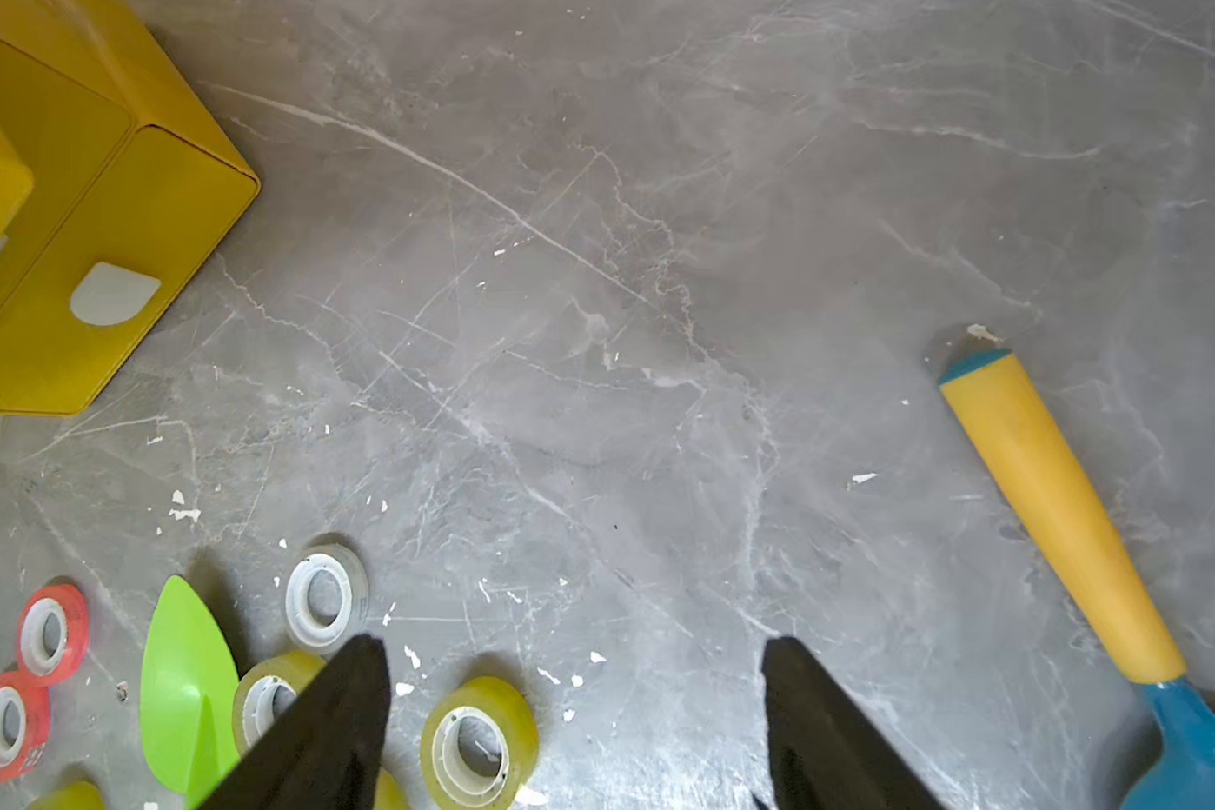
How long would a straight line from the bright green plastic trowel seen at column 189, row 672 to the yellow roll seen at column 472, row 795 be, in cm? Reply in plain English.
Around 17.5 centimetres, point to point.
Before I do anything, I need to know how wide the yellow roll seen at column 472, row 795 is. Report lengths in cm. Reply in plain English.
Somewhere near 4.7 centimetres.
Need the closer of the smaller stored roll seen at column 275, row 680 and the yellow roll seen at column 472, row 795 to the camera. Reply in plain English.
The yellow roll is closer.
